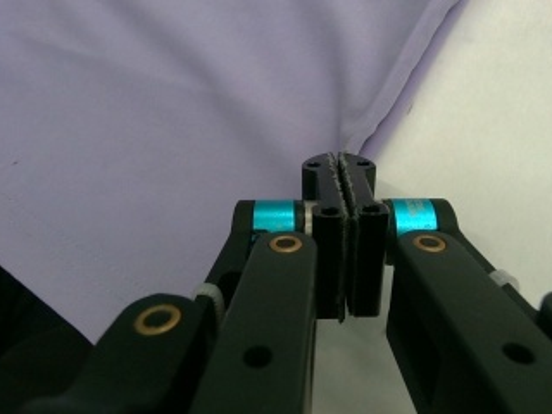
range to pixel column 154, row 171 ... 0.13 m
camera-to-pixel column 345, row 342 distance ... 0.10 m
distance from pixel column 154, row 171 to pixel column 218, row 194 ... 0.03 m
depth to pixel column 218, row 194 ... 0.12 m
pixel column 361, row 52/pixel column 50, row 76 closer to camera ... pixel column 361, row 52
